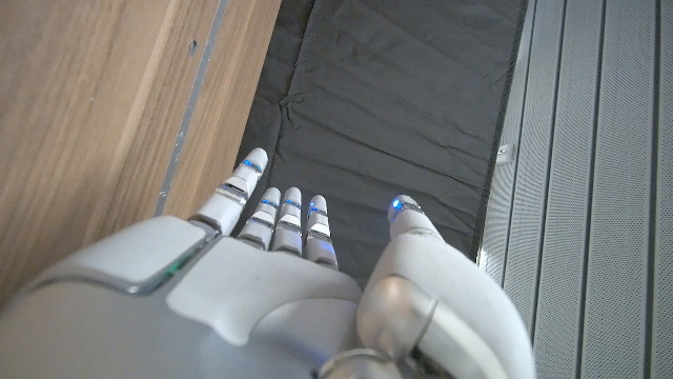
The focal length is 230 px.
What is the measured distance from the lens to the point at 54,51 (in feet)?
0.39

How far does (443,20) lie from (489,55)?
21.9 centimetres

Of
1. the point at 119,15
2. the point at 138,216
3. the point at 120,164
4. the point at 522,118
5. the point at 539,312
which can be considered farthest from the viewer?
the point at 522,118

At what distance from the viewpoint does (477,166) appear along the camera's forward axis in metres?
0.87

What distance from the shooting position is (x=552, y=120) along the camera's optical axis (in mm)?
1428

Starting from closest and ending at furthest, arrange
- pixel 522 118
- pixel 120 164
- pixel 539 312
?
1. pixel 120 164
2. pixel 539 312
3. pixel 522 118

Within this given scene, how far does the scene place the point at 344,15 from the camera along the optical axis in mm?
713

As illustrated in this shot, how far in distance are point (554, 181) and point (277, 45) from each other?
5.307 ft

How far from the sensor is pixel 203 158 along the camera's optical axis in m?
0.34

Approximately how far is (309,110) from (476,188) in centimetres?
66.2

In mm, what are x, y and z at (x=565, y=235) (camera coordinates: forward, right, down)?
(1220, 1222, 194)

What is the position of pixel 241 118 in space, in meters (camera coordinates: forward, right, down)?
(0.484, -0.188, -0.147)

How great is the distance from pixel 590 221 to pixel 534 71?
104.0cm

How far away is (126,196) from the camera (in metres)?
0.20

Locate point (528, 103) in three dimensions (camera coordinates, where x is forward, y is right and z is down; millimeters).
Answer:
(1605, 1354, -582)

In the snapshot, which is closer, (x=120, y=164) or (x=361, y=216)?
(x=120, y=164)

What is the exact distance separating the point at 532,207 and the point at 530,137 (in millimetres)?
449

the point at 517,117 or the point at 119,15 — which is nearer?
the point at 119,15

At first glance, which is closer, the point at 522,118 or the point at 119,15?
the point at 119,15

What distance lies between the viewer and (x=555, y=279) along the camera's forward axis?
1209 millimetres

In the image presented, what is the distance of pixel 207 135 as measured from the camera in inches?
13.26

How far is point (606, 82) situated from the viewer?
3.953ft

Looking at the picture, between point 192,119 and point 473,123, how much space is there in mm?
910
